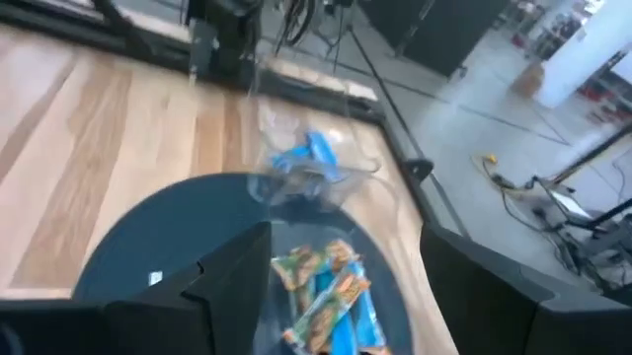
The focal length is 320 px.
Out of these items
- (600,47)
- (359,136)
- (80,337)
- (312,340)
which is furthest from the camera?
(600,47)

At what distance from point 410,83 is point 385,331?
149.14 inches

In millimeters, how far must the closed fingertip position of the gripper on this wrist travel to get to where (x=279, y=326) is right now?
276

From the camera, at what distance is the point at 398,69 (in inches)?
155.88

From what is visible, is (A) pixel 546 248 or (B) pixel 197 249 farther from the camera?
(A) pixel 546 248

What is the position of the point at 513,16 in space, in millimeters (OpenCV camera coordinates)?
(3149, -2596, 5016)

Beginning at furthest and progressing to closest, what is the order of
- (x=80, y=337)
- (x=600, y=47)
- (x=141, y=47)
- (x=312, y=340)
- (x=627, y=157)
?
1. (x=600, y=47)
2. (x=627, y=157)
3. (x=141, y=47)
4. (x=312, y=340)
5. (x=80, y=337)

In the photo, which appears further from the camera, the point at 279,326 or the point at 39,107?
the point at 39,107

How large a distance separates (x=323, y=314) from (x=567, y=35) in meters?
6.170

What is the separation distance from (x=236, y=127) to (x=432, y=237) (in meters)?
0.478

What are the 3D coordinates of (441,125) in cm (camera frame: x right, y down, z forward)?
(132.3, -56.4, 333.7)

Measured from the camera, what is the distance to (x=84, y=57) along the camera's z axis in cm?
49.0

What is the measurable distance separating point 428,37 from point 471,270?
459.1 cm

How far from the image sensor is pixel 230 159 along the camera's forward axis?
479 millimetres

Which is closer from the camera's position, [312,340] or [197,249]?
[312,340]

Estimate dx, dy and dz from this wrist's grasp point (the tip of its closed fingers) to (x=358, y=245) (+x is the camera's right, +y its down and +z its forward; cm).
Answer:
(5.3, 7.8, 36.3)

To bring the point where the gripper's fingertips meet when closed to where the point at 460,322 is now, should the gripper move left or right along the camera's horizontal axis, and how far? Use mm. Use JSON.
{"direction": "right", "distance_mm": 27}

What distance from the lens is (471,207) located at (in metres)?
2.505

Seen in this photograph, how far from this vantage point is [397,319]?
1.343 ft

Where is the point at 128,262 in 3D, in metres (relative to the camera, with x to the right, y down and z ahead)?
(-0.189, 0.084, 0.320)

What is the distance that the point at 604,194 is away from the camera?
312.5cm

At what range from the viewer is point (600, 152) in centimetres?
286.1

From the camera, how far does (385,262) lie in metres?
0.470

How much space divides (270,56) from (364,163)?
1.041ft

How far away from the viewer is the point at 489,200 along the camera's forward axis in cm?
269.9

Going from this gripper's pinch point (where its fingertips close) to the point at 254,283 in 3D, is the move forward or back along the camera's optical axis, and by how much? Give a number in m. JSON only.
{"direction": "back", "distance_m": 0.024}
